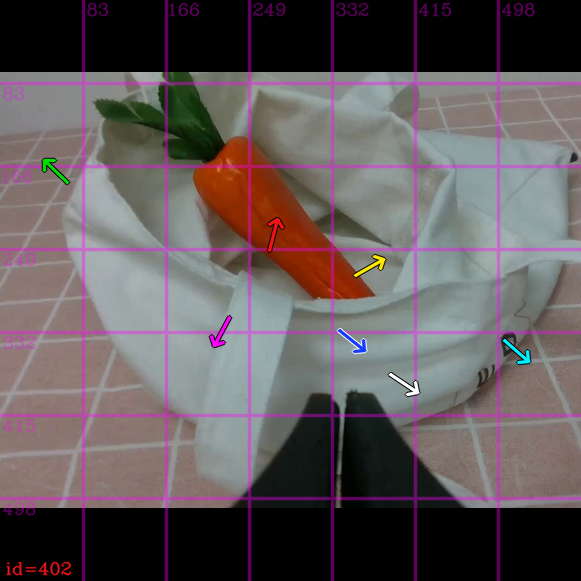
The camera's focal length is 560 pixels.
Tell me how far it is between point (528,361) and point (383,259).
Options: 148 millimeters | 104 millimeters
104 millimeters
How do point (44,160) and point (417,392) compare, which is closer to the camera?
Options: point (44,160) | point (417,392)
point (417,392)
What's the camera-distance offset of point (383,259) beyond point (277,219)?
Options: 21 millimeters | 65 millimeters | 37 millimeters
65 millimeters
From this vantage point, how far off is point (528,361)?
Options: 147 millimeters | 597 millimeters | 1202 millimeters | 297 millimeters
297 millimeters
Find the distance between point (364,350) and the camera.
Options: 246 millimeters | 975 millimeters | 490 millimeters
246 millimeters
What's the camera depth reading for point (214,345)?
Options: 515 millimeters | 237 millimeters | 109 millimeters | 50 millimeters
237 millimeters
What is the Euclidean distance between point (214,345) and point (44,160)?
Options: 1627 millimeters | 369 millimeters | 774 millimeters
369 millimeters
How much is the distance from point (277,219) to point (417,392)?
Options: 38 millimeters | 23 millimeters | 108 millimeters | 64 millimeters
108 millimeters
